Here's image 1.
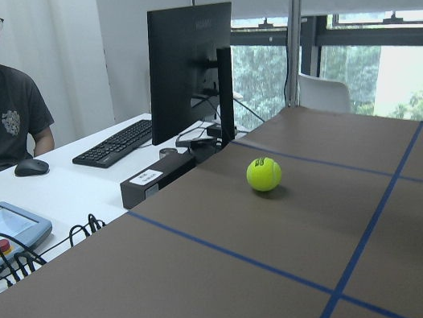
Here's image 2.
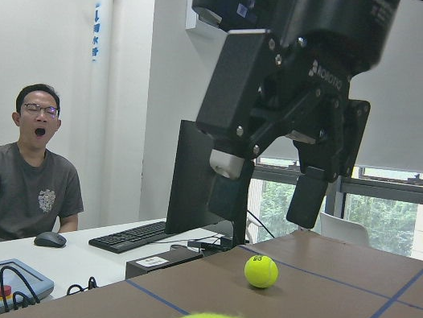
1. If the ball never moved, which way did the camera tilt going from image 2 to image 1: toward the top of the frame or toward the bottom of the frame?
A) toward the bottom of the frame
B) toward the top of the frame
A
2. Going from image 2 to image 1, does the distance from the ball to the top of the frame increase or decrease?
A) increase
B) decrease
B
